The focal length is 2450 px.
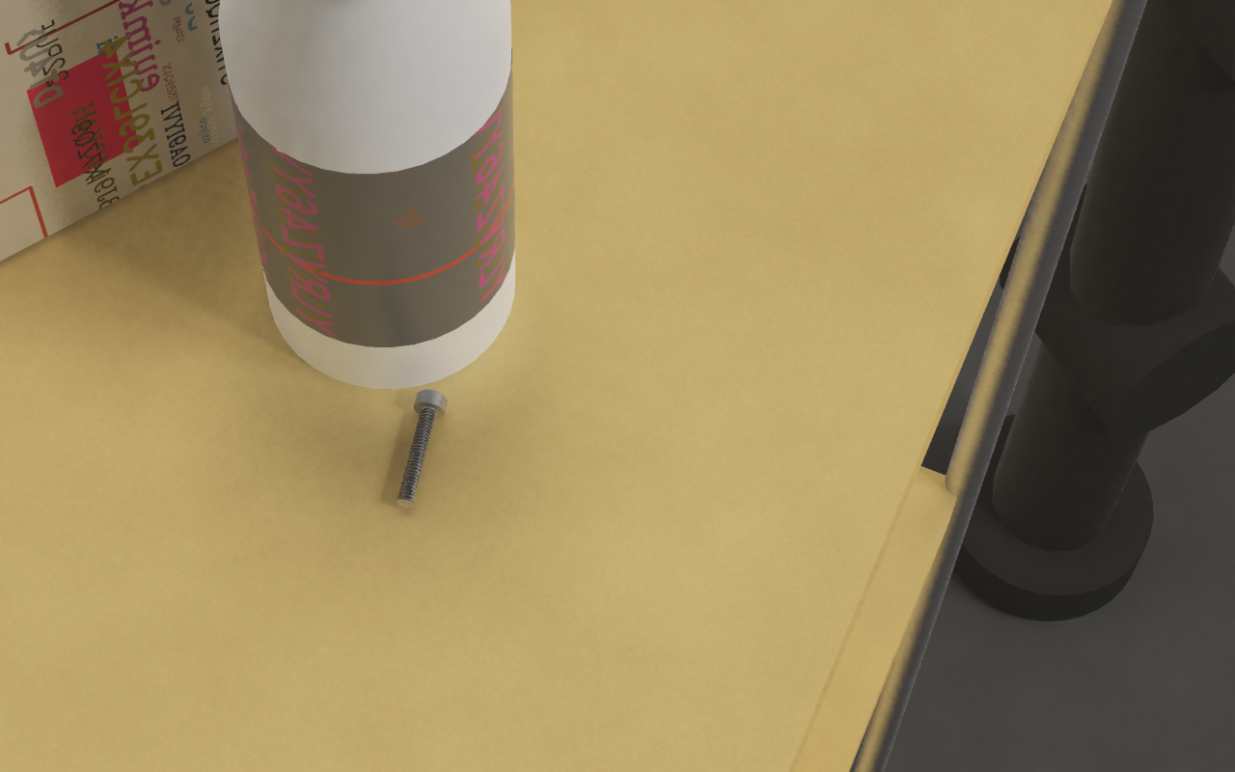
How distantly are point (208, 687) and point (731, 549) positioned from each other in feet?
0.305

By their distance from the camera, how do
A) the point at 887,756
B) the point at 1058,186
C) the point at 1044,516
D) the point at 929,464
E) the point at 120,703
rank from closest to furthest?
the point at 120,703, the point at 1058,186, the point at 887,756, the point at 1044,516, the point at 929,464

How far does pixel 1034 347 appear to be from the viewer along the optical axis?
113.6cm

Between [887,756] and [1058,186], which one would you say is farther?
[887,756]

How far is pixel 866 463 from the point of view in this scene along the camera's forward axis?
1.433 ft

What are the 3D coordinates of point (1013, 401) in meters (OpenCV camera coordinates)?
(0.182, 0.007, 1.122)

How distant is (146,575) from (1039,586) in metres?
0.672

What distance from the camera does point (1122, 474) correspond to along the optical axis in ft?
3.267

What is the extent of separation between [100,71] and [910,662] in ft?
1.652

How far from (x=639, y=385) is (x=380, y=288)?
0.057 meters

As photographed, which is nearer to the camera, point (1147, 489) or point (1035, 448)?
point (1035, 448)

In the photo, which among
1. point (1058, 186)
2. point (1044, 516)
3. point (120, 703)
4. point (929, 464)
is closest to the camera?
point (120, 703)

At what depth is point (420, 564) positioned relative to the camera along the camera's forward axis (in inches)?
16.72

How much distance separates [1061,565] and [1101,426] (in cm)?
11.2

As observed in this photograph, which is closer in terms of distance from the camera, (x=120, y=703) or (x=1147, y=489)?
(x=120, y=703)

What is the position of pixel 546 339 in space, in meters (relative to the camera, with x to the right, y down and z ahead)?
(-0.013, -0.009, 0.448)

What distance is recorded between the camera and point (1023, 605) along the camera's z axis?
1.054m

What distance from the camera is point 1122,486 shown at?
101.8cm

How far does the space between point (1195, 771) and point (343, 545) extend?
689 mm

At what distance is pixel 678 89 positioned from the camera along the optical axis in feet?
1.563

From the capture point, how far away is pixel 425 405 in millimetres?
435

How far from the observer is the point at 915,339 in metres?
0.450

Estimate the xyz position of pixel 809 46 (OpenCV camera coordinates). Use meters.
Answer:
(0.038, -0.067, 0.482)
